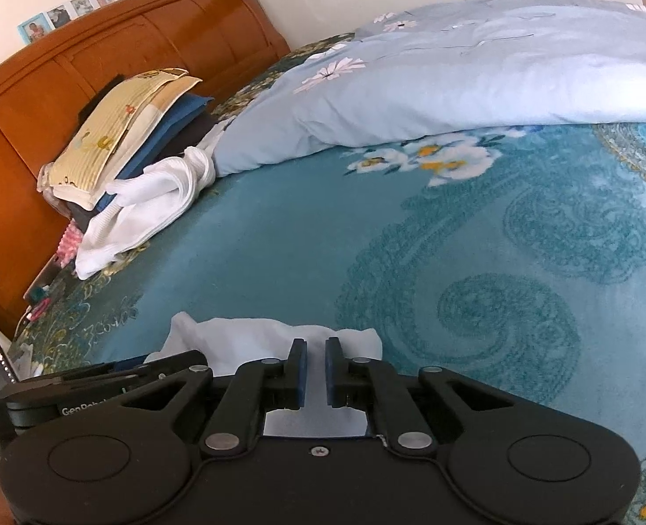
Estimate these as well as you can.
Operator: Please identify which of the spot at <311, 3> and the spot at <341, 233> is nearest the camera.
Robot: Going with the spot at <341, 233>.
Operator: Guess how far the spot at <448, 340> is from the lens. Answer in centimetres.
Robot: The depth is 16.9 cm.
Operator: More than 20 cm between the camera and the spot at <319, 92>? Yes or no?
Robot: Yes
